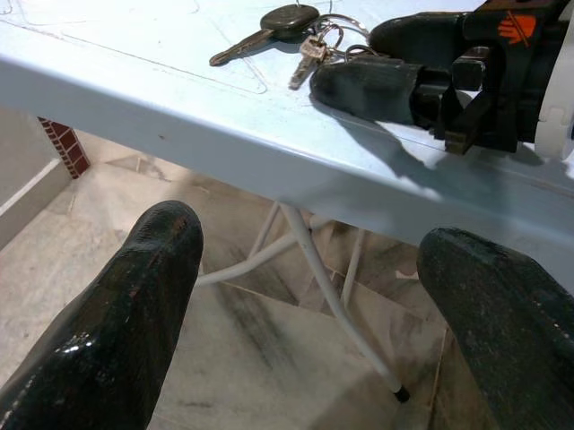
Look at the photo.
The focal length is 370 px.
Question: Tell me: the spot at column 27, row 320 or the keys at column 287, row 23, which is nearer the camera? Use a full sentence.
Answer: The nearer to the camera, of the spot at column 27, row 320 and the keys at column 287, row 23, is the keys at column 287, row 23.

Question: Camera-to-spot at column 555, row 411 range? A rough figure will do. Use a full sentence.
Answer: By my estimate, the spot at column 555, row 411 is 2 in from the camera.

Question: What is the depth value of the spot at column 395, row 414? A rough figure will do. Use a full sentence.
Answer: The camera is separated from the spot at column 395, row 414 by 32 in.

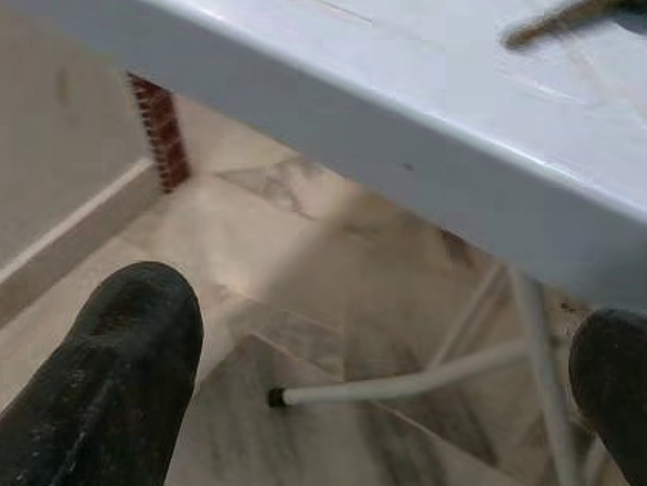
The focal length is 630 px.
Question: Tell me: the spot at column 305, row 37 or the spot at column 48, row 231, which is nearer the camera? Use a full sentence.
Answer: The nearer to the camera, of the spot at column 305, row 37 and the spot at column 48, row 231, is the spot at column 305, row 37.

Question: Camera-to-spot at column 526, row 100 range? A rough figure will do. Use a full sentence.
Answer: By my estimate, the spot at column 526, row 100 is 7 in from the camera.

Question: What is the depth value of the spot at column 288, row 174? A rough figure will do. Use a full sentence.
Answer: The camera is separated from the spot at column 288, row 174 by 47 in.

